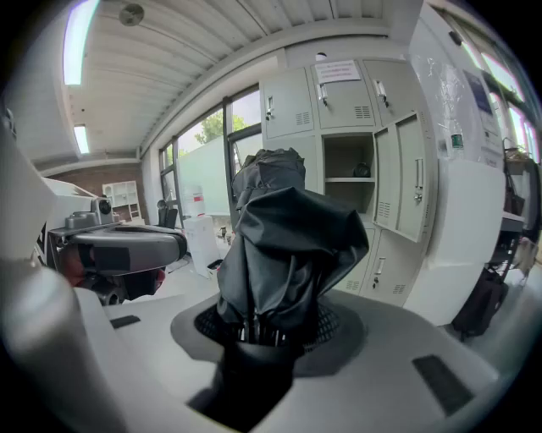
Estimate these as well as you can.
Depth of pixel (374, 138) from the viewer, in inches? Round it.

17 in

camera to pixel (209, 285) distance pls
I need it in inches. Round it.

56 in

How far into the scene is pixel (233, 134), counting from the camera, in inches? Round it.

61 in

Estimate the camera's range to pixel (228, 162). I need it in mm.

1629 mm

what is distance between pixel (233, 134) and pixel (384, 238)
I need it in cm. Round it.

195 cm

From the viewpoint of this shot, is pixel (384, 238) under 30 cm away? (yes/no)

no

